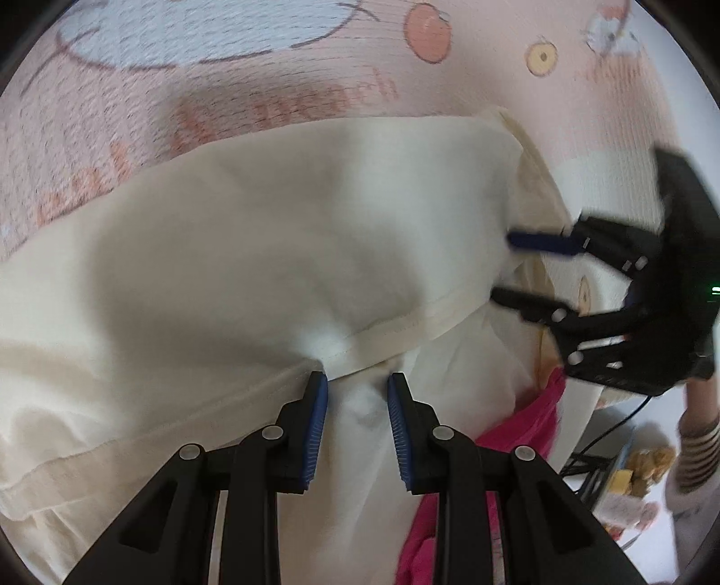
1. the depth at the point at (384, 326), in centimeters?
13.5 cm.
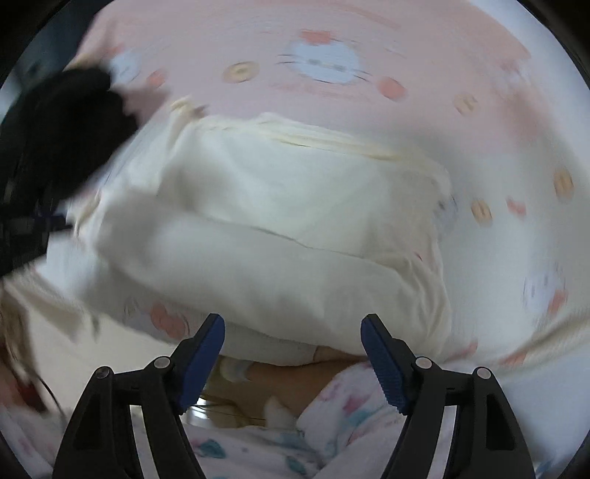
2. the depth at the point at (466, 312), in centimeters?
26.2 cm.
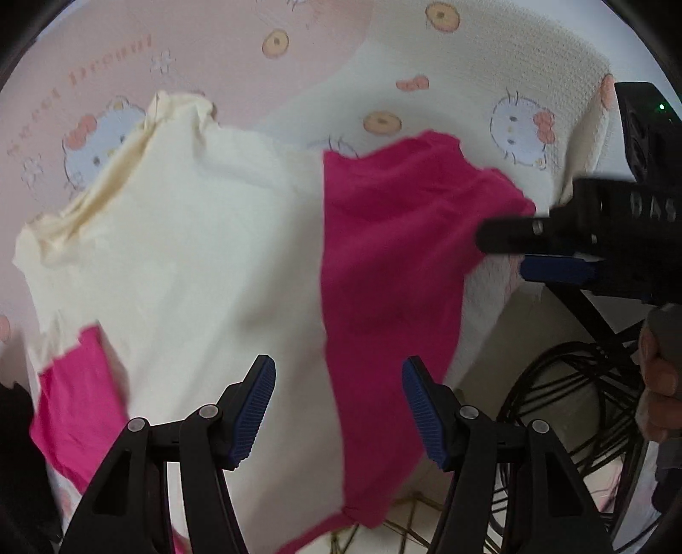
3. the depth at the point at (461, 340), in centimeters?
19.5 cm.
